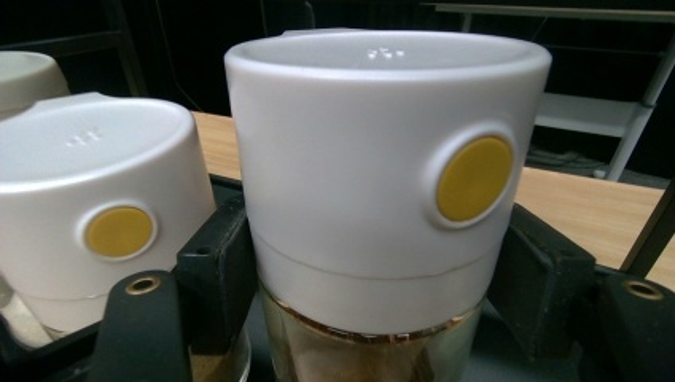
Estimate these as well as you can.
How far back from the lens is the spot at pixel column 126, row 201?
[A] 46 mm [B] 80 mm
[B]
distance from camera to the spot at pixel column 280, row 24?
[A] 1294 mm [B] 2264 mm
[A]
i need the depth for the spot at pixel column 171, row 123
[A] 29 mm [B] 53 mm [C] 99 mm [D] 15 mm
[C]
